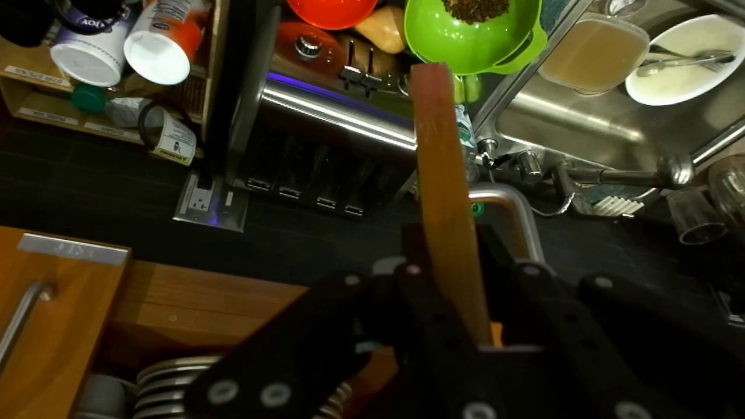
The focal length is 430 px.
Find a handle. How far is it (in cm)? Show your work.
Position in the image: (510, 67)
Opposite edges: (501, 74), (543, 30)
Size in pixels = √((543 − 501)² + (74 − 30)²) = 61 px
Real size ≈ 9.2 cm
Distance = focal length × real size ÷ size in pixels = 430 × 9.2 ÷ 61 = 64.9 cm
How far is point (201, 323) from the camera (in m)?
0.386
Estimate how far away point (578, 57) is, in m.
0.879
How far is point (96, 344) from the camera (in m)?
0.329
